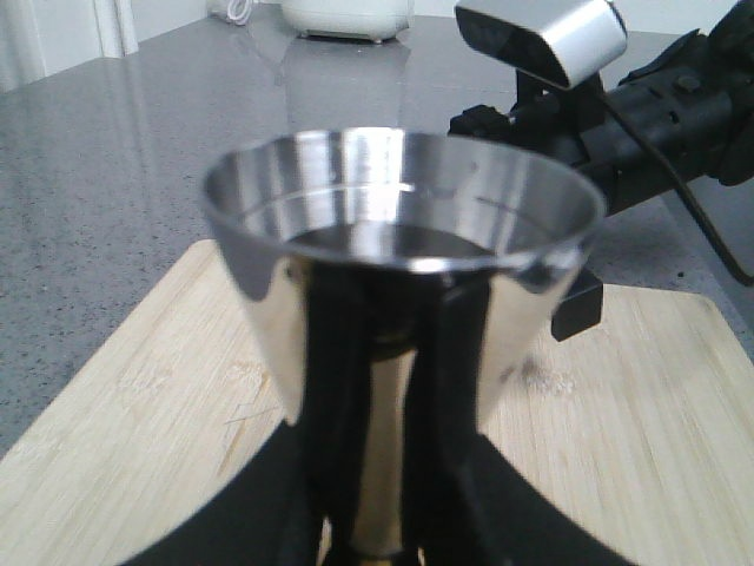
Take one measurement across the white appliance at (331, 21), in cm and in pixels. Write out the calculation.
Real size ≈ 19.5 cm
Endpoints: (288, 21), (410, 21)
Size in the image = 410 − 288 = 122 px
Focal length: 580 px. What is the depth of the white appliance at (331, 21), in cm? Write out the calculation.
Distance = focal length × real size / size in the image = 580 × 19.5 / 122 = 92.7 cm
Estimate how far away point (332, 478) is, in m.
0.08
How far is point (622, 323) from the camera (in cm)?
27.6
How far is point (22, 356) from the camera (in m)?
0.26
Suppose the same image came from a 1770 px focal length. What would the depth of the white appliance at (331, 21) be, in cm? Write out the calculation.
Distance = focal length × real size / size in the image = 1770 × 19.5 / 122 = 282.9 cm
